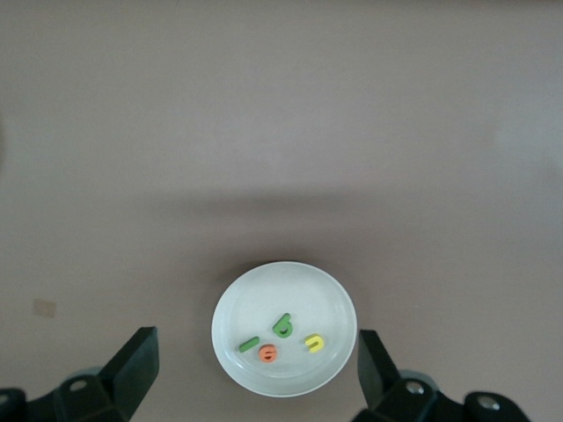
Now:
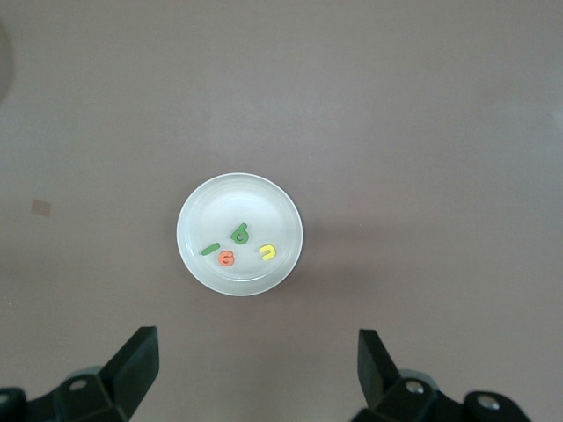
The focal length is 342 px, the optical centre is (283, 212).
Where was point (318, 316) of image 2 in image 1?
hidden
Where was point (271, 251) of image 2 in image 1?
[319, 343]
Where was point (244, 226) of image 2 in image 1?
[287, 316]
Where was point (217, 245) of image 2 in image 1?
[257, 339]
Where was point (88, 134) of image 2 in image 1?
[98, 221]
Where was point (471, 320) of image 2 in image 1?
[538, 401]
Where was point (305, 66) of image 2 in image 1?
[352, 133]
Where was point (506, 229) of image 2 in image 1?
out of view
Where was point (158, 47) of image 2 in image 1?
[180, 116]
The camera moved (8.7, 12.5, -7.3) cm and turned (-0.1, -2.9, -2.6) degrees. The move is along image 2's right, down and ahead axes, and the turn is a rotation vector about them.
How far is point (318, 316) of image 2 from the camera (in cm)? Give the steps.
Same point in image 1: hidden, so can't triangulate
Depth ≈ 57.7 cm
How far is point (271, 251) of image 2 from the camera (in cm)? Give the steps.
Same point in image 1: (319, 343)
Lens distortion: small
With the camera's turn undone = (319, 343) rotated by (0.1, 2.9, 2.6) degrees = (331, 345)
Shift in y = 345 - 251 = 94 px
Pixels from centre = 345 - 212 = 133 px
Depth = (focal length × move down - pixels from centre × move ahead) / shift = (342 × 12.5 - 133 × (-7.3)) / 94 = (4275 - (-970.9)) / 94 = 5245.9 / 94 = 55.8 cm
